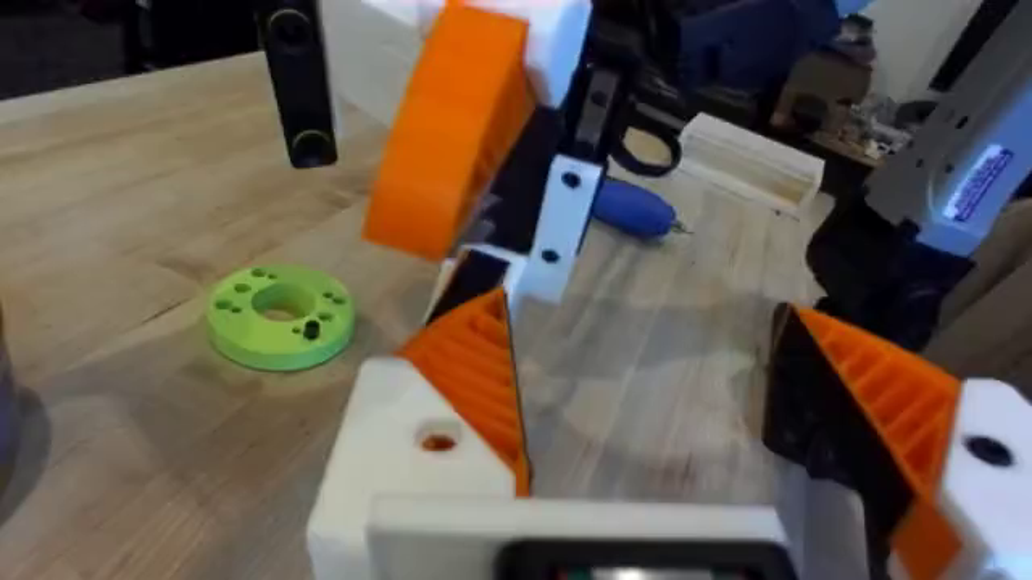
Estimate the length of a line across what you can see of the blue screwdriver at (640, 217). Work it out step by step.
Real span: about 4.5 cm
Edge pixels: (632, 234), (652, 194)
Apparent span = sqrt((652 - 632)^2 + (234 - 194)^2) = 45 px
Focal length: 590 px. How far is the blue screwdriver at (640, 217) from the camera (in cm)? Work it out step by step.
Distance from the camera = focal length * real span / apparent span = 590 * 4.5 / 45 = 59.0 cm
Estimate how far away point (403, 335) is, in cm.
40.9
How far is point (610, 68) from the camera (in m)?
0.211
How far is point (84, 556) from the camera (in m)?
0.252
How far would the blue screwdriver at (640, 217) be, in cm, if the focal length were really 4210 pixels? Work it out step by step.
Distance from the camera = focal length * real span / apparent span = 4210 * 4.5 / 45 = 421.0 cm
